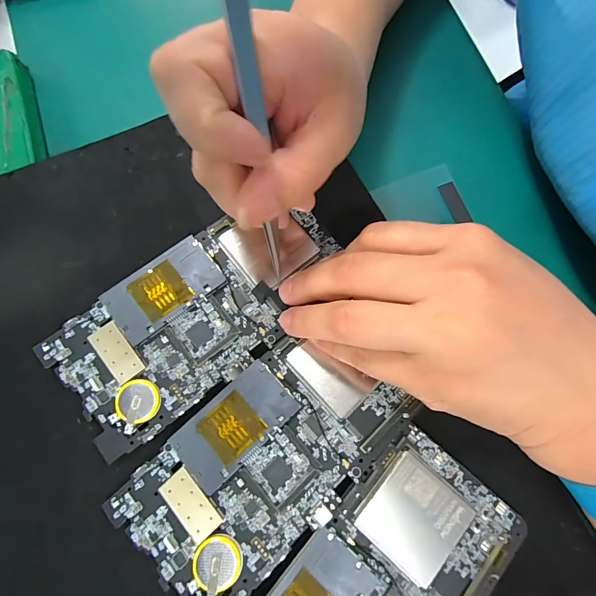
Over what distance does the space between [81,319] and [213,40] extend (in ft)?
0.466

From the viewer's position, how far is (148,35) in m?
0.287

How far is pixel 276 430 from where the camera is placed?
0.558ft

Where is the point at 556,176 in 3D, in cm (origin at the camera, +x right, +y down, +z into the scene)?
(13.5, -6.4, 18.4)

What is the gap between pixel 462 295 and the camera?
0.407 feet

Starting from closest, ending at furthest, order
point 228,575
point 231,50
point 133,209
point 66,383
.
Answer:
1. point 231,50
2. point 228,575
3. point 66,383
4. point 133,209

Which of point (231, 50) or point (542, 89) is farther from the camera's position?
point (542, 89)

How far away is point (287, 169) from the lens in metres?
0.132

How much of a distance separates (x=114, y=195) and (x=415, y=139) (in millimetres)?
185

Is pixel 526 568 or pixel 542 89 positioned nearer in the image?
pixel 526 568

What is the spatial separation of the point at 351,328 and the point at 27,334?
0.163 metres

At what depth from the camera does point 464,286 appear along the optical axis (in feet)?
0.408

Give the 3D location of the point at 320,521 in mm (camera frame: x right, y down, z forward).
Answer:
(10, 100, 157)

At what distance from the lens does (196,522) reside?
0.155m

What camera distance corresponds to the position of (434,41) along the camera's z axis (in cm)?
22.9

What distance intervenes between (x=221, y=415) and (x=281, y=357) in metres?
0.040

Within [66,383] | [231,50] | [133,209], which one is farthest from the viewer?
[133,209]

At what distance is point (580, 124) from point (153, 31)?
1.019 feet

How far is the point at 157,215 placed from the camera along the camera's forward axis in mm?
204

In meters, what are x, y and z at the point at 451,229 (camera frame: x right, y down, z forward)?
(0.062, -0.028, 0.143)

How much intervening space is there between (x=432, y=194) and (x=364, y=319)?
0.395ft

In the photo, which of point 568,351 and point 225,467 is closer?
point 568,351

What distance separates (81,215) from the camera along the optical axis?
200mm
